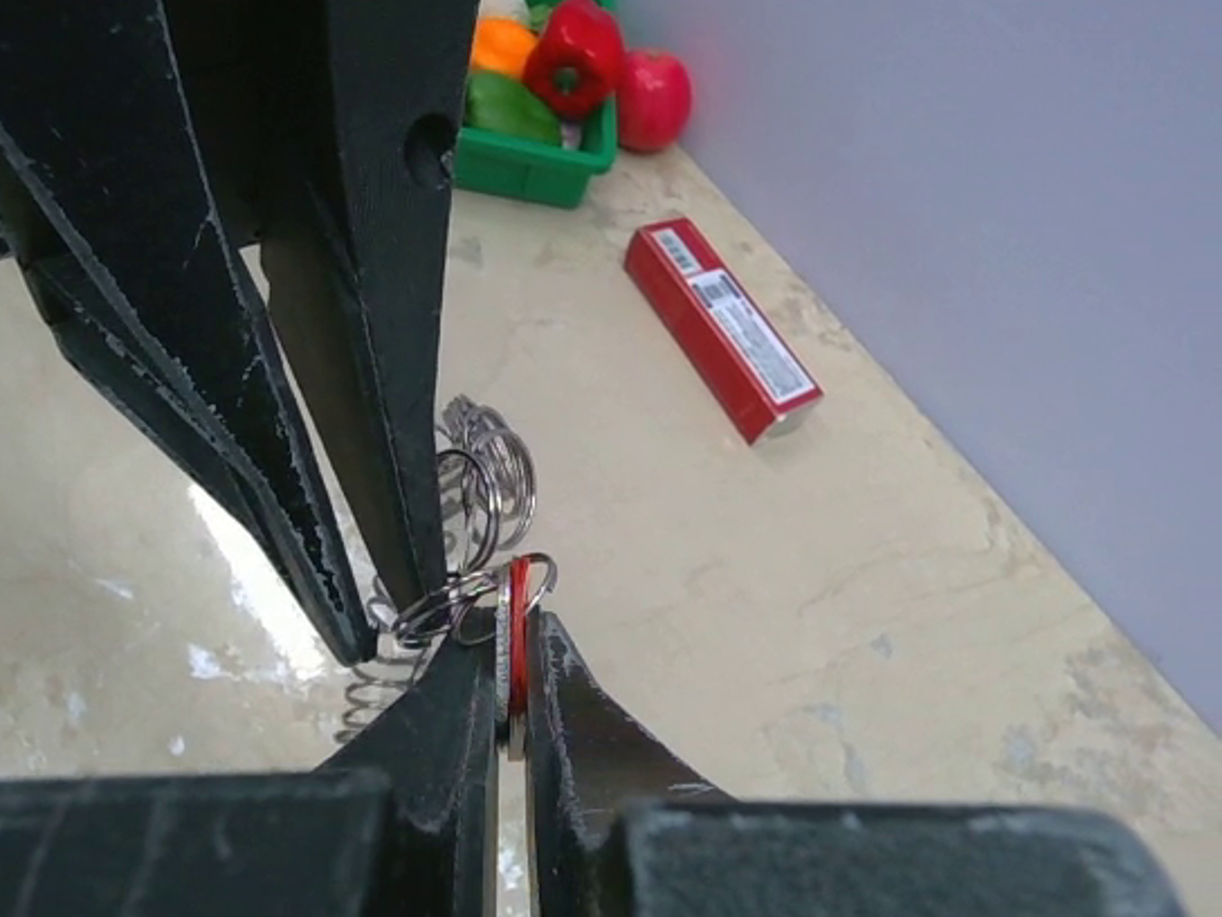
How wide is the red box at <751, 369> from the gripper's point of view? A gripper closing on the red box at <751, 369> needs an opening of about 0.060 meters.
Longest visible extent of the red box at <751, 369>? The true length of the red box at <751, 369>, not its pixel size, is 0.192 meters.
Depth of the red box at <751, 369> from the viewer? Relative to the camera, the red box at <751, 369> sits at a depth of 0.635 meters.
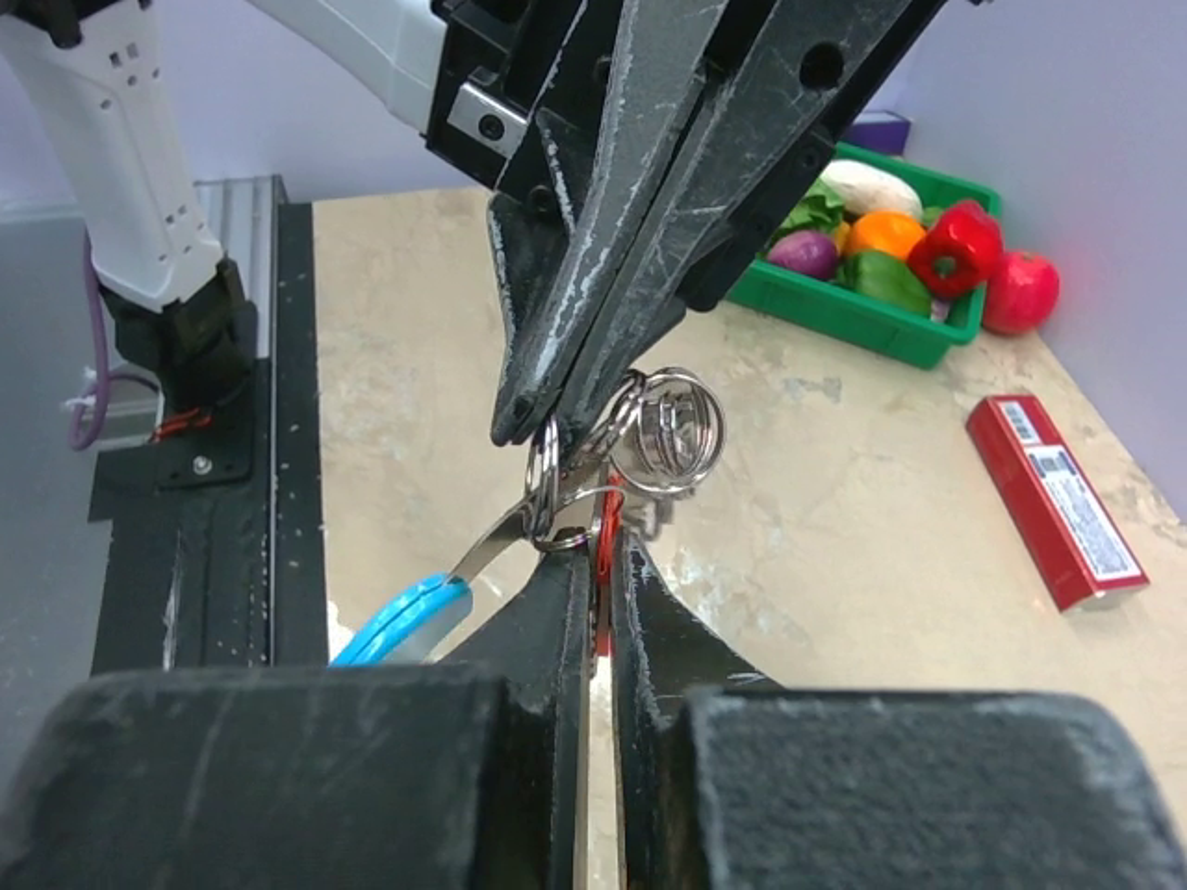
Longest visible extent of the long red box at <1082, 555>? The true length of the long red box at <1082, 555>, not its pixel size, is 0.187 meters.
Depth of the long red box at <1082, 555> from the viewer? Relative to the camera, the long red box at <1082, 555> sits at a depth of 0.544 meters.
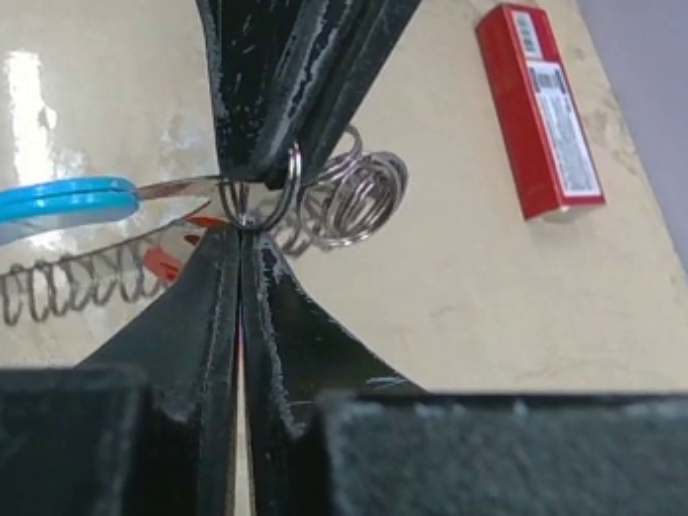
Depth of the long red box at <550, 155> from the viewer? Relative to the camera, the long red box at <550, 155> sits at a depth of 0.621 meters.
